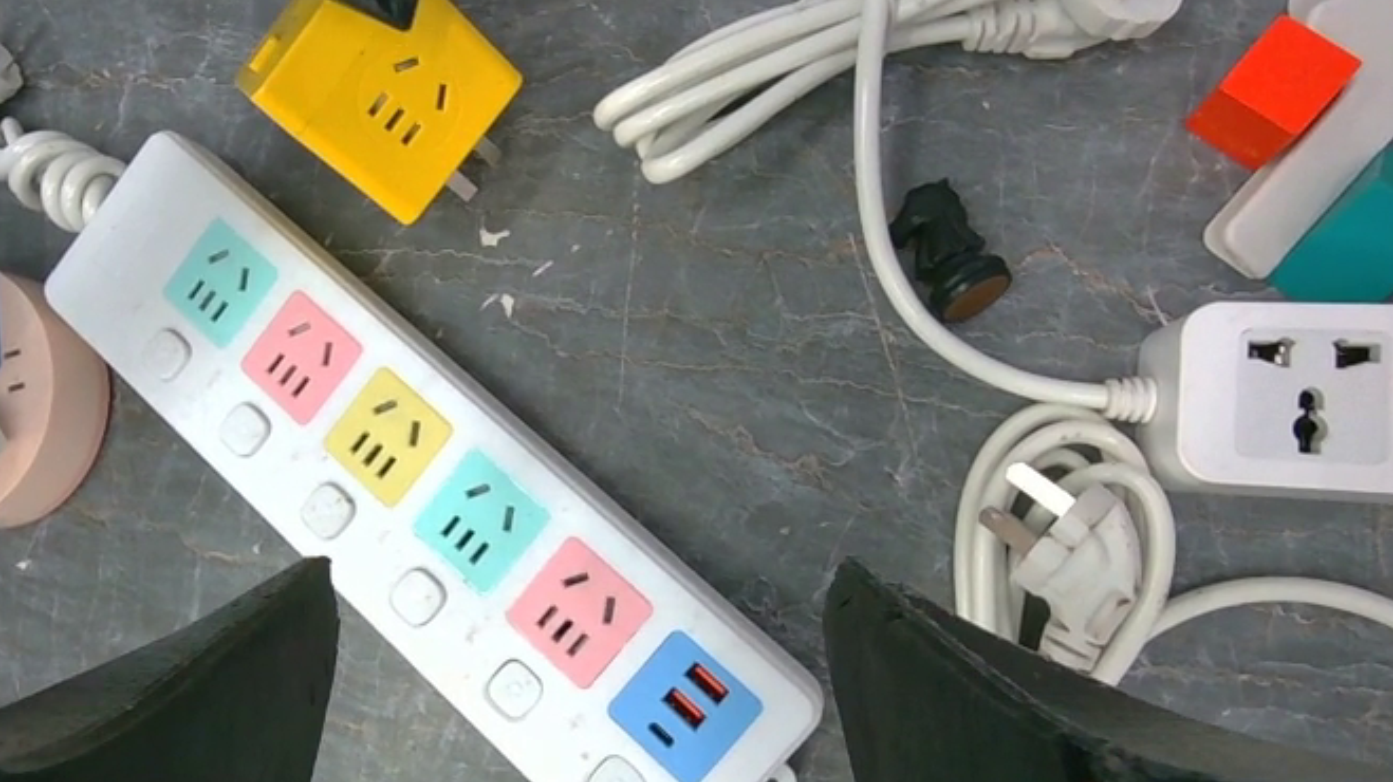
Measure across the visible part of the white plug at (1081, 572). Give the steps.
Physical size ≈ 4.9 cm
Edge pixels: (1032, 467), (1111, 636)
Size in pixels = √((1111 - 1032)² + (636 - 467)²) = 187 px
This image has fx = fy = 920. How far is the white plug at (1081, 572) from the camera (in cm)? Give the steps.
Depth = focal length × physical size / size in pixels = 920 × 4.9 / 187 = 24.1 cm
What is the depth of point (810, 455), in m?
0.292
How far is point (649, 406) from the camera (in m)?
0.305
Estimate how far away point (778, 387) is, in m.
0.296
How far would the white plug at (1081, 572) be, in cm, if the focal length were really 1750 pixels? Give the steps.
Depth = focal length × physical size / size in pixels = 1750 × 4.9 / 187 = 45.9 cm
